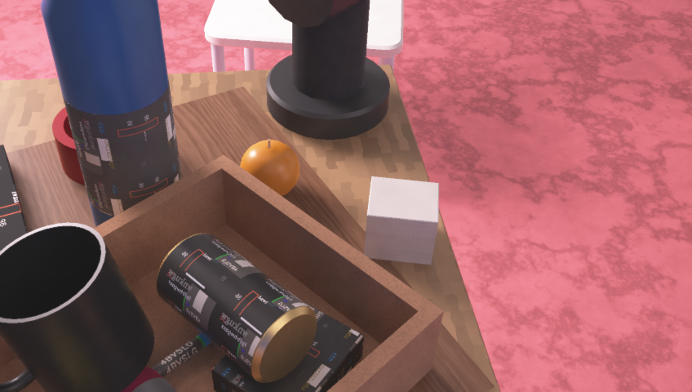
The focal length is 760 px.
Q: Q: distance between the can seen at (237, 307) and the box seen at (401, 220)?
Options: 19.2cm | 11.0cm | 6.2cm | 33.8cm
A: 19.2cm
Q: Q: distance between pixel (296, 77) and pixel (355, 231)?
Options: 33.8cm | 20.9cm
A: 20.9cm
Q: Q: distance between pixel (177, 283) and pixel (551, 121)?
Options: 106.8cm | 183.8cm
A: 183.8cm
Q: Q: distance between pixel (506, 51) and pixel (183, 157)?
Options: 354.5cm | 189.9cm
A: 189.9cm
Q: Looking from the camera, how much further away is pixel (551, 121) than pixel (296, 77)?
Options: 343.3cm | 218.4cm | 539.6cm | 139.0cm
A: 139.0cm
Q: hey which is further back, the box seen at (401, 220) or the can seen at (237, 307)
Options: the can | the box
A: the box
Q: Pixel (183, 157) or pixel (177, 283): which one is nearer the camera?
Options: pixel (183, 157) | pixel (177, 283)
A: pixel (177, 283)
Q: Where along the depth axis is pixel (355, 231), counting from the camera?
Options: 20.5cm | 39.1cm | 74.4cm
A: 74.4cm
